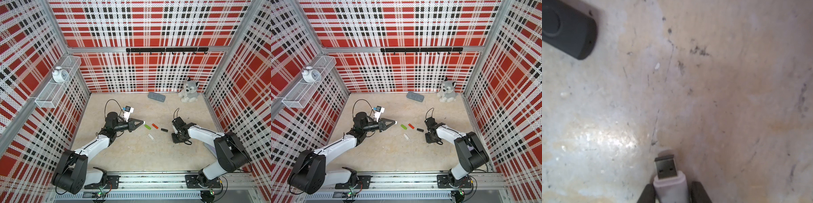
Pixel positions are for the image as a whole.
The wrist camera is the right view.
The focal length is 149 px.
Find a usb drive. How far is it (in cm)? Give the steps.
Pixel: (673, 198)
Edges: (658, 199), (688, 192)
Apparent span = √((688 − 658)² + (199 − 192)²) = 31 px
Actual span ≈ 1.9 cm
Depth = focal length × actual span ÷ apparent span = 149 × 1.9 ÷ 31 = 9.1 cm
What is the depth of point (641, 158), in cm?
9.1
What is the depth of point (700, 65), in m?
0.077
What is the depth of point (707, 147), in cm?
8.9
